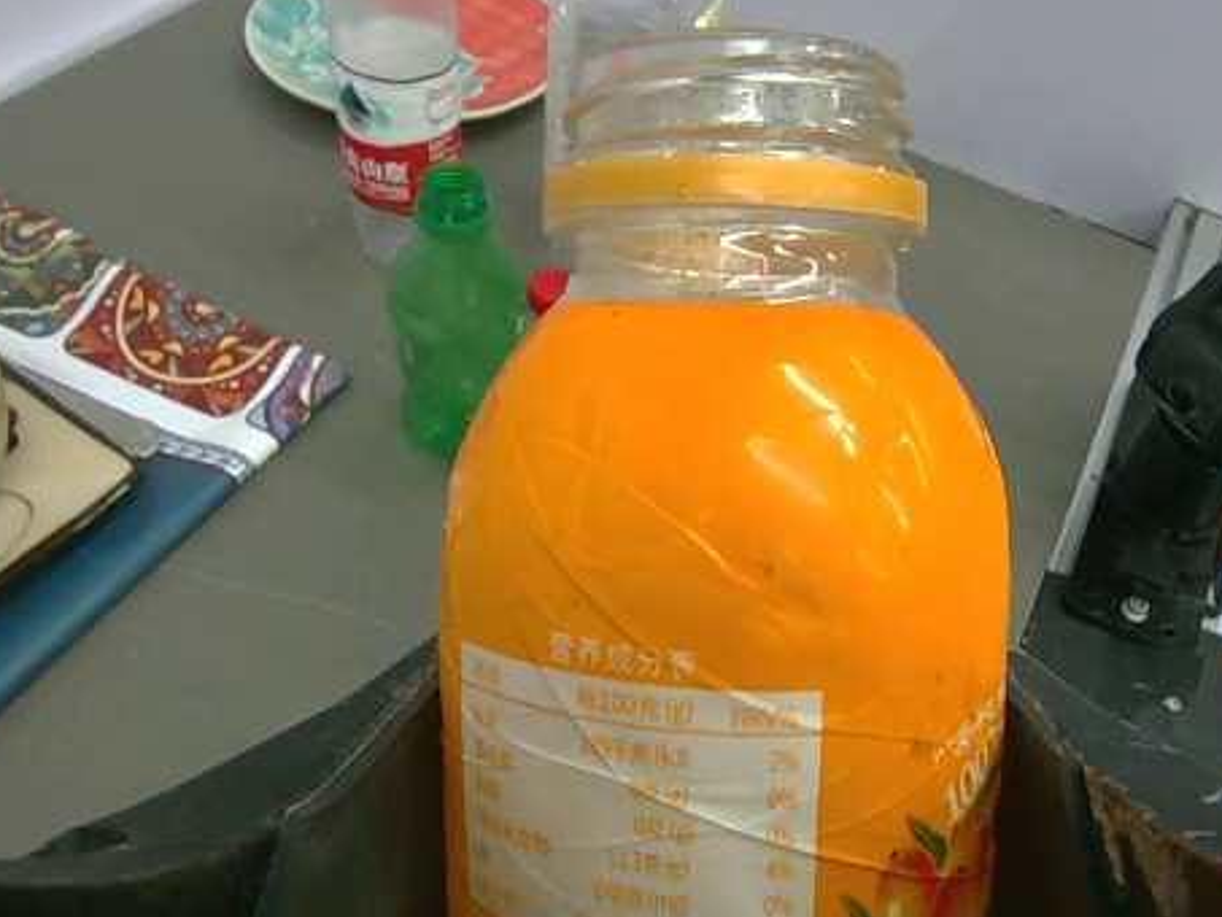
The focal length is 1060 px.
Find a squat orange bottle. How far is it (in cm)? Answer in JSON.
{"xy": [726, 592], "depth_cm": 8.7}
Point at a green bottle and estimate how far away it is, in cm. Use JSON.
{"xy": [459, 306], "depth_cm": 45.5}
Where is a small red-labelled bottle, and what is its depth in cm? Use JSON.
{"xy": [395, 49], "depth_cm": 51.2}
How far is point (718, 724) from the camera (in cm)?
8.8
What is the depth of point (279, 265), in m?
0.608
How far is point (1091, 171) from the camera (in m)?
0.792
